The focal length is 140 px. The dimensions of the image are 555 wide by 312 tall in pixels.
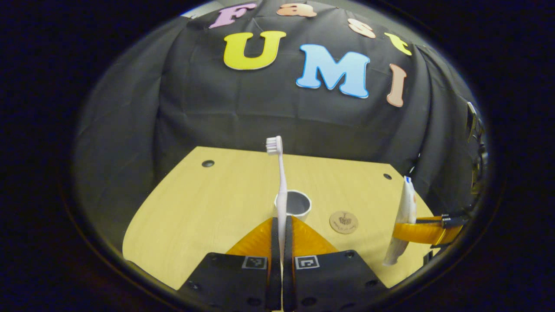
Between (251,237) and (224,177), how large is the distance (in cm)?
47.1

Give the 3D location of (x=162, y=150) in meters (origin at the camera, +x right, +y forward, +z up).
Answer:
(-0.907, 0.803, 0.085)

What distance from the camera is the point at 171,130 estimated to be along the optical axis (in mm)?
725

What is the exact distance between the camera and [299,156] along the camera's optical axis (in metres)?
0.742

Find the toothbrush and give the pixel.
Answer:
(282,182)

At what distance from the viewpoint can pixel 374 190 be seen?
0.514m

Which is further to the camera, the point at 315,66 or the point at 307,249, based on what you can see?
the point at 315,66

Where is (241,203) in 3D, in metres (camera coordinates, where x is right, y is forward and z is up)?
(-0.120, 0.414, -0.159)

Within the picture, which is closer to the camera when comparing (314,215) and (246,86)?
(314,215)

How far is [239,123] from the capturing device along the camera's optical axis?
71.7 cm

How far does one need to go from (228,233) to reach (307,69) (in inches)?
32.45

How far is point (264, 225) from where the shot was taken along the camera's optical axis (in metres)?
0.117

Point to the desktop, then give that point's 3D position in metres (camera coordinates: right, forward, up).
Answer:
(208,203), at (-0.229, 0.390, -0.163)

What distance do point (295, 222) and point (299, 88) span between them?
689 millimetres

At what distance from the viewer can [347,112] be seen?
0.660 metres

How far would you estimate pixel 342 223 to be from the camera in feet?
1.177

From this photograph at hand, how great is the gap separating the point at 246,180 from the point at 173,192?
0.300 meters

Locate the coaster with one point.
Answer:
[344, 222]

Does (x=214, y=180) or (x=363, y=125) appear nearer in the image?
(x=214, y=180)

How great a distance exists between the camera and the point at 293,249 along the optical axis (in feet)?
0.261

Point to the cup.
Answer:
(294,204)
